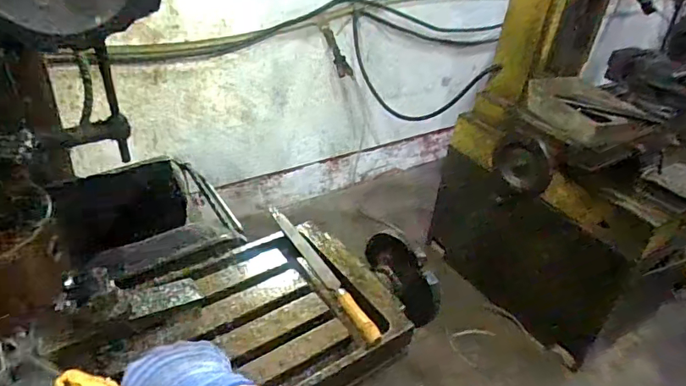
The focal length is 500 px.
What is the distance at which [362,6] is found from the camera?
1.88 meters

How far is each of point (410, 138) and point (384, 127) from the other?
9.88 inches

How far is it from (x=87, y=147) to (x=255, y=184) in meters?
0.65

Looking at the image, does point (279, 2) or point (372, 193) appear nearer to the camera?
point (279, 2)

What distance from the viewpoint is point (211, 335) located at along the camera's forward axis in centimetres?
59.2

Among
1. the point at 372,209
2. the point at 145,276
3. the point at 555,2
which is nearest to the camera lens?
the point at 145,276

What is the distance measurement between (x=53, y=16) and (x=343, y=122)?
74.75 inches

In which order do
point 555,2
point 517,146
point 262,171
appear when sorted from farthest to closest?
point 262,171, point 555,2, point 517,146

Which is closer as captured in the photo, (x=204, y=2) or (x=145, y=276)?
(x=145, y=276)

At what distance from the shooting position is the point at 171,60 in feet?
5.33

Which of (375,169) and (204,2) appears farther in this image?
(375,169)

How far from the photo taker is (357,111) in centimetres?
215.9

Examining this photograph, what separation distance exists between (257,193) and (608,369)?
147.9cm

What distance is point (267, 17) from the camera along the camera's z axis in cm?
174.3

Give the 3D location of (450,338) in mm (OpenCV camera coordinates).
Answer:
(364, 489, 1675)

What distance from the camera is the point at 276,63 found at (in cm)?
183.2

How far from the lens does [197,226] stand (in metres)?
0.69

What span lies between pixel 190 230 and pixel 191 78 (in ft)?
3.76

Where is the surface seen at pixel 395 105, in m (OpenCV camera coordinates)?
(0.247, -0.409, 2.302)

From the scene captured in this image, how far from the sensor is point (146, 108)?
1.66m

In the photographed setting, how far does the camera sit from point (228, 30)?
165.2 cm

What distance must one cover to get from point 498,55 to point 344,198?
3.247ft

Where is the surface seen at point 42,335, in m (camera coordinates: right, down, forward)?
(-0.308, 0.146, 0.520)
